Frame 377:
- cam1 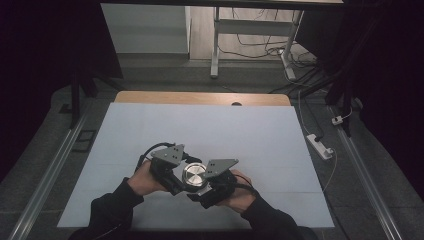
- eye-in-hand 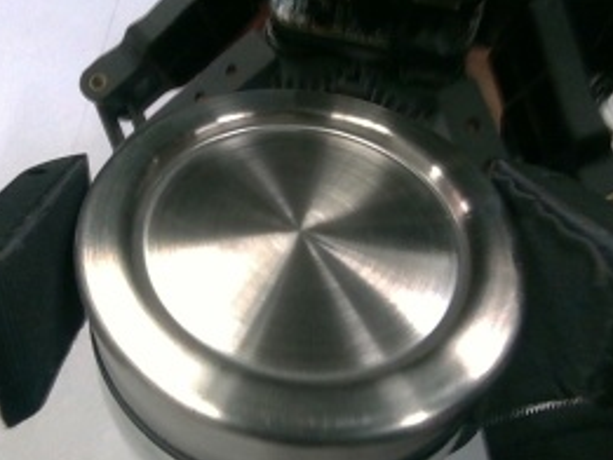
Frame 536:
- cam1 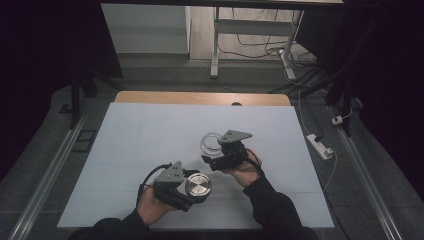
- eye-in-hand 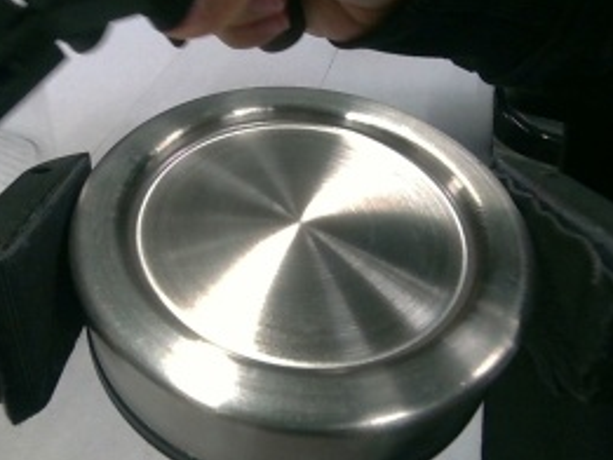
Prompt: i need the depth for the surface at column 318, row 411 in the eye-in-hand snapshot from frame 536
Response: Around 6.6 centimetres.

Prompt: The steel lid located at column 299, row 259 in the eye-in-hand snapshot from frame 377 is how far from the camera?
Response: Around 8.3 centimetres.

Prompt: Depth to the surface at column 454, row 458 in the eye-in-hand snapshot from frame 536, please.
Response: Around 18.5 centimetres.

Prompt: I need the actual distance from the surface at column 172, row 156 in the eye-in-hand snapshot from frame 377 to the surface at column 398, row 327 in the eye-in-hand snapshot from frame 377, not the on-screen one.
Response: Around 4.9 centimetres.

